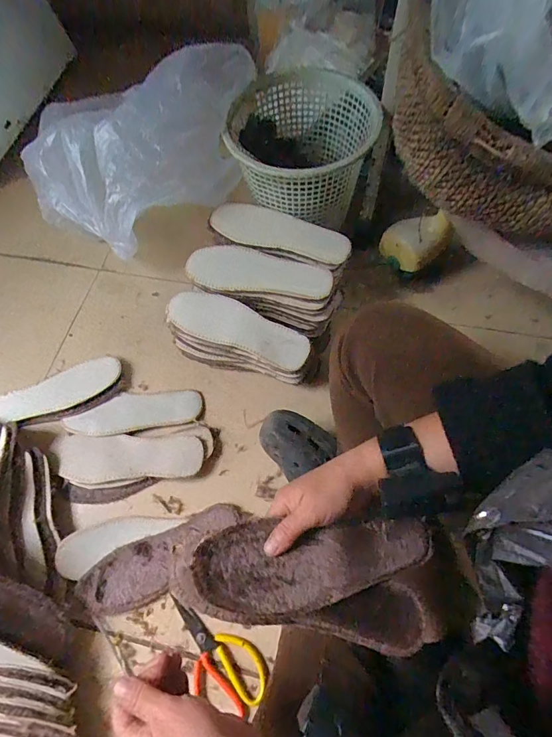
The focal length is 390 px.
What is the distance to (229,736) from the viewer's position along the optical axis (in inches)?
11.34

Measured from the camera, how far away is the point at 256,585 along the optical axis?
1.154ft

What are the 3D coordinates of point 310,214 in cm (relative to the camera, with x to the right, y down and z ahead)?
(6.0, -27.0, 68.1)

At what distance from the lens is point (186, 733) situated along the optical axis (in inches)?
11.26

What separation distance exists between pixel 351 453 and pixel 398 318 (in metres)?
0.189

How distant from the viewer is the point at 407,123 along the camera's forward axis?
47.5cm

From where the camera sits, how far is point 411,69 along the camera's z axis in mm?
391

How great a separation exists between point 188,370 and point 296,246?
0.291m

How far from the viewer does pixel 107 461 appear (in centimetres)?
63.9

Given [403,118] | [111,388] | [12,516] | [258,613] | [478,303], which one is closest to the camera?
[258,613]

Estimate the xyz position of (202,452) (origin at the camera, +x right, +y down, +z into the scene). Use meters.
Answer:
(-0.121, 0.138, 0.639)

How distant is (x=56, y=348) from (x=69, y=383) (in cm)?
10.4

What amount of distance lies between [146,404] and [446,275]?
61.6 centimetres

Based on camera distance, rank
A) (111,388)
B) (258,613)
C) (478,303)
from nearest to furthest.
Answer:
(258,613) < (111,388) < (478,303)

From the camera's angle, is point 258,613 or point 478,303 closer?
point 258,613

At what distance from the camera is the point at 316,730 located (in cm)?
29.9

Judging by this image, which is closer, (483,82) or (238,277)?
(483,82)

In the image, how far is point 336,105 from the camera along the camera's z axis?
0.680 meters

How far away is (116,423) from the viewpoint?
670mm

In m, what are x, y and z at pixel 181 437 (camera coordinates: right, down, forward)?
(-0.158, 0.115, 0.649)

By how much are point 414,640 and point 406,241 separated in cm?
62.6

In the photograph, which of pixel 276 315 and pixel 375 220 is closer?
pixel 276 315

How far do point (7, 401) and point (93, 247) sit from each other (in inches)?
14.59
